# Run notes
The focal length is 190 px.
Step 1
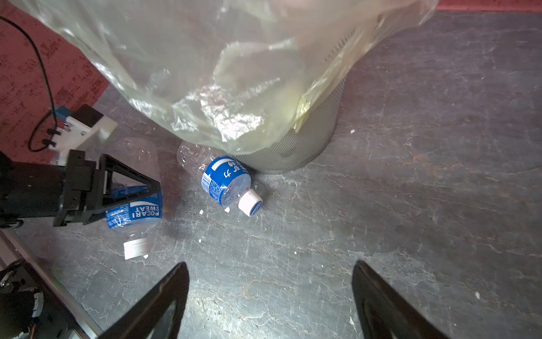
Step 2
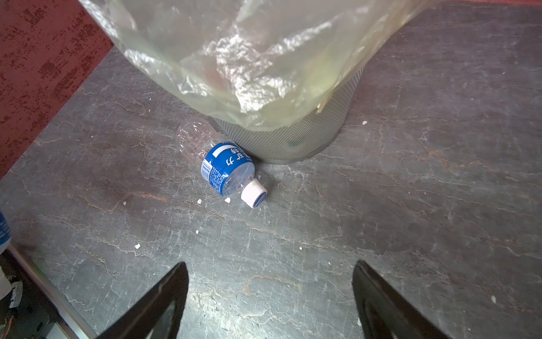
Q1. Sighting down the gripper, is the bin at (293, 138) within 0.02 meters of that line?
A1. No.

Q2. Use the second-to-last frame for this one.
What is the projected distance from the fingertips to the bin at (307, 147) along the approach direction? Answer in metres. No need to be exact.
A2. 0.19

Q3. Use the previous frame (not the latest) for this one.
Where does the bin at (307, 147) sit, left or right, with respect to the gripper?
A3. right

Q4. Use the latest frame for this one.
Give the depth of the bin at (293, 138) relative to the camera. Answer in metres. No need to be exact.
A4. 0.23

